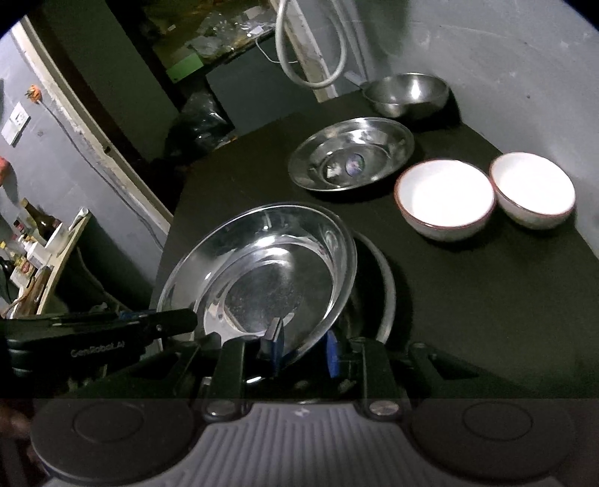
(1) Now determine: the smaller steel plate near column 352, row 154 or the surface at column 494, row 281, which is farther from the camera? Reply in plain English.
Solution: The smaller steel plate near column 352, row 154 is further.
(2) Now determine: the surface at column 129, row 398 or the steel bowl near column 406, row 91, which is farther from the camera? Reply in plain English.
Solution: The steel bowl near column 406, row 91 is further.
(3) Now determine: the surface at column 363, row 127 or the large steel plate near column 269, row 277, which is farther from the camera? Reply in plain English.
Solution: The surface at column 363, row 127 is further.
(4) Now determine: the surface at column 480, row 85 or the surface at column 236, row 328, which is farther from the camera? Reply in plain English.
Solution: The surface at column 480, row 85 is further.
(5) Now determine: the surface at column 371, row 219 or the surface at column 228, row 369, which is farther from the camera? Reply in plain English.
Solution: The surface at column 371, row 219 is further.
(6) Estimate the true distance between the steel bowl near column 406, row 91 and the smaller steel plate near column 352, row 154. Reply in plain English.
Solution: Straight line: 5.7 inches.
